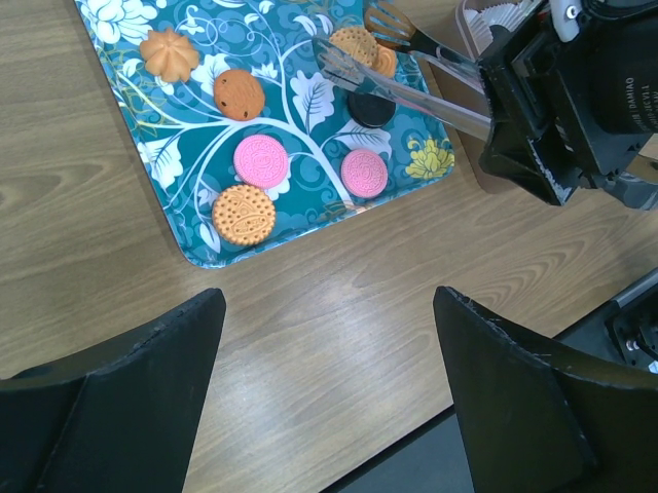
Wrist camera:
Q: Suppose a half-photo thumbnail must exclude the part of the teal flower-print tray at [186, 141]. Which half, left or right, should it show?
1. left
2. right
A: 2.
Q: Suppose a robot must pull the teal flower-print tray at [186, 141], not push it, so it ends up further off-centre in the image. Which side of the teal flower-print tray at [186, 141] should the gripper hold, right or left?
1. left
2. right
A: 1.
